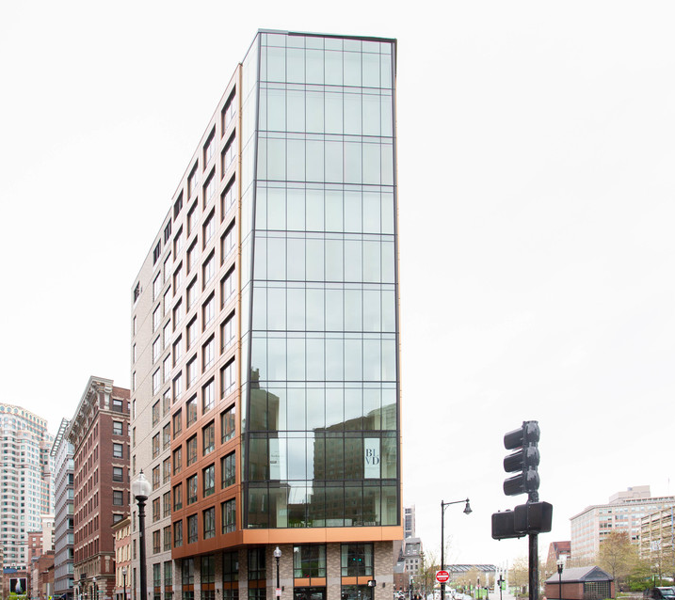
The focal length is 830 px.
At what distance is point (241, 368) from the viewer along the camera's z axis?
55.8 meters

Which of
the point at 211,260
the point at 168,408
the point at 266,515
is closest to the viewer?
the point at 266,515

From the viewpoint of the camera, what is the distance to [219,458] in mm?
59288

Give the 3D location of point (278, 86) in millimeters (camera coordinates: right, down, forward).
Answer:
(-4235, -15220, 59344)

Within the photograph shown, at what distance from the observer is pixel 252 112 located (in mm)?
59230

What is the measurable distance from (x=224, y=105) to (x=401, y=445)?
101 feet

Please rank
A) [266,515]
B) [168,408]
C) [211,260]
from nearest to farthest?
1. [266,515]
2. [211,260]
3. [168,408]

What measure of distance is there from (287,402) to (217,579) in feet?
54.9

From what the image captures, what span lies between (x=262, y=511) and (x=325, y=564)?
538 centimetres

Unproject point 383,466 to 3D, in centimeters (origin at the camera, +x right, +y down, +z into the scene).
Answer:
(302, 1095, 5424)

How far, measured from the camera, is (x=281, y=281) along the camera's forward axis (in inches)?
2200

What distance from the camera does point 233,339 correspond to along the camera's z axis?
5794 cm

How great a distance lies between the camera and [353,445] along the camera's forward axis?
2132 inches

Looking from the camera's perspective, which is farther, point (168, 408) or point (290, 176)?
point (168, 408)

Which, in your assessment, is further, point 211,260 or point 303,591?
point 211,260

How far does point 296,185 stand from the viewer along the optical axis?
189ft

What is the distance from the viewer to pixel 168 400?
78273mm

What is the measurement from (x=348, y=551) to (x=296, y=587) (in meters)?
4.05

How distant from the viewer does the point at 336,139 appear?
5884 centimetres

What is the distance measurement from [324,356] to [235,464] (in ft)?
30.4

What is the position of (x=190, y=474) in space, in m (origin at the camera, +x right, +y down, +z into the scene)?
(-12.05, 14.32, 67.85)

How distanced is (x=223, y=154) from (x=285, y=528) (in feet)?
98.3

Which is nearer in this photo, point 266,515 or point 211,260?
point 266,515
